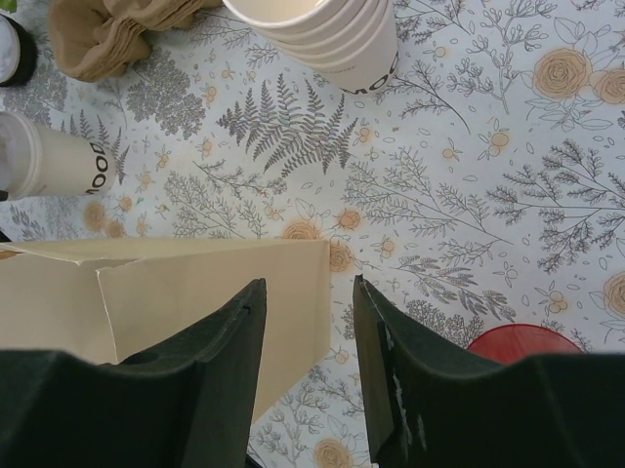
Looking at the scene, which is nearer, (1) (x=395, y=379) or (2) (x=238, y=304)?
(1) (x=395, y=379)

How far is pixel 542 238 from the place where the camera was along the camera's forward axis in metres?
0.311

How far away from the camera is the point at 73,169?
0.416 metres

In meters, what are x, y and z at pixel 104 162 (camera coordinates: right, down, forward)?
(-0.249, -0.091, 0.456)

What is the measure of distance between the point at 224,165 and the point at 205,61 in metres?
0.119

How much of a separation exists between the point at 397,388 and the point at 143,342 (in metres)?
0.103

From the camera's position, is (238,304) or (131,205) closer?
(238,304)

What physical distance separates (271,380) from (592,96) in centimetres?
32.3

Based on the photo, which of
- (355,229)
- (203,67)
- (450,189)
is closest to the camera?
(450,189)

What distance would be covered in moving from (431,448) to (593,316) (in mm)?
315

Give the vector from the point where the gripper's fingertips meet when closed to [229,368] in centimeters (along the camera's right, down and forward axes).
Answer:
(-1.7, 1.0, -6.3)

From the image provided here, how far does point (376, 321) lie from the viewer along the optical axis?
0.099m

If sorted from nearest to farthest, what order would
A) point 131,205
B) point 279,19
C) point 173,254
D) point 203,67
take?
point 173,254, point 279,19, point 203,67, point 131,205

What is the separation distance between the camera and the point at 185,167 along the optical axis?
43.8 centimetres

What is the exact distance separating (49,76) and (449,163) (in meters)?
0.533

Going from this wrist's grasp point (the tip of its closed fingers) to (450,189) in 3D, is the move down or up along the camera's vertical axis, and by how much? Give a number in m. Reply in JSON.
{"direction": "up", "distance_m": 0.062}

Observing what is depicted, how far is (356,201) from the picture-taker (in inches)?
14.45

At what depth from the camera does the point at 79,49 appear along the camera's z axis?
432mm

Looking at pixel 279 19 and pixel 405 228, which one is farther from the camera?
pixel 405 228

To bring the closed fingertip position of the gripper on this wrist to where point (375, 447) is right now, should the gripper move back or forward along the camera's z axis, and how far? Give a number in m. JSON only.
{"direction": "back", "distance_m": 0.049}

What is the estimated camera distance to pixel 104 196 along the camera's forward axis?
0.485 meters

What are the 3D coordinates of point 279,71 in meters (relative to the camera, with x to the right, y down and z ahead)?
(-0.034, -0.171, 0.392)

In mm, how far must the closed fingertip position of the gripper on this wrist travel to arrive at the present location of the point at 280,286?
117

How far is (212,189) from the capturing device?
426 mm

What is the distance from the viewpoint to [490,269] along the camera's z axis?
0.326 m

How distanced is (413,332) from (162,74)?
0.460 metres

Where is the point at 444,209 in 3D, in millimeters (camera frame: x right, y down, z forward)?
(116, -26, 338)
